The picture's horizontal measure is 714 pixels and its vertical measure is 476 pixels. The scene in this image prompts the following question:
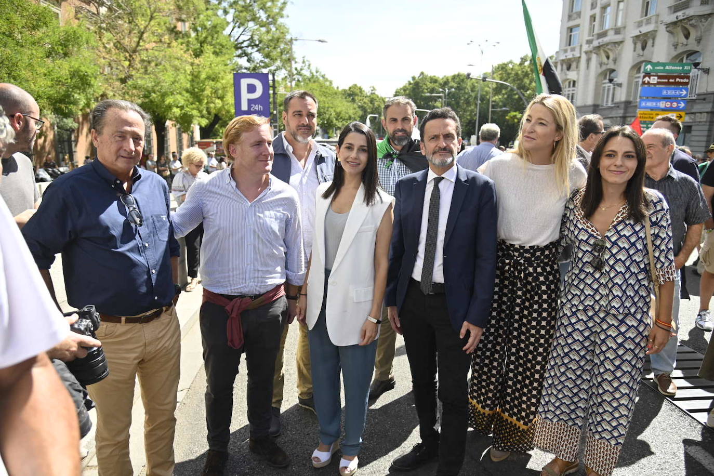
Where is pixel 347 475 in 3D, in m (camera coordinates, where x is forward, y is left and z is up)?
(3.03, 0.06, -1.50)

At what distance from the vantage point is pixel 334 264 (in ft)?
9.73

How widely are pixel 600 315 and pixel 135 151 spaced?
280cm

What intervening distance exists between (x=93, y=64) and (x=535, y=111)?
57.8ft

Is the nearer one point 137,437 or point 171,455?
point 171,455

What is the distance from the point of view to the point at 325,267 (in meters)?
3.05

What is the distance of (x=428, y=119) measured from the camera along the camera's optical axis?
9.88 ft

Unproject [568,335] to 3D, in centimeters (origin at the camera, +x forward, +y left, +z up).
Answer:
(293, -129, -59)

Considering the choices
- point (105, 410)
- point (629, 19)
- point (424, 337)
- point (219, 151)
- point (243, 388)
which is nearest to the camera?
point (105, 410)

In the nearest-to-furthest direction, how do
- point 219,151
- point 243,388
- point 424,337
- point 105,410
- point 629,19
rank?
1. point 105,410
2. point 424,337
3. point 243,388
4. point 219,151
5. point 629,19

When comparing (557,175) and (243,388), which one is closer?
(557,175)

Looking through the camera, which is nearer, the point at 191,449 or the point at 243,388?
the point at 191,449

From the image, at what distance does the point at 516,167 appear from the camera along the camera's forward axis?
120 inches

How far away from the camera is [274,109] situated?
13.0 m

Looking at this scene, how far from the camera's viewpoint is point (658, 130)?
13.6 ft

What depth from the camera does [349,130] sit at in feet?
10.0

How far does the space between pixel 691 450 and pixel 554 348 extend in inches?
53.9

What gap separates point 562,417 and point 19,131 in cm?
364

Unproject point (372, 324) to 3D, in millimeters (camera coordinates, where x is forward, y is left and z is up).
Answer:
(3010, -99, -542)

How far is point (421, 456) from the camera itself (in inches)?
124

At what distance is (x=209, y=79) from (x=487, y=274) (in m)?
22.2

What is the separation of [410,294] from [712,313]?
18.2 feet

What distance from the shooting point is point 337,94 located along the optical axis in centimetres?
6925
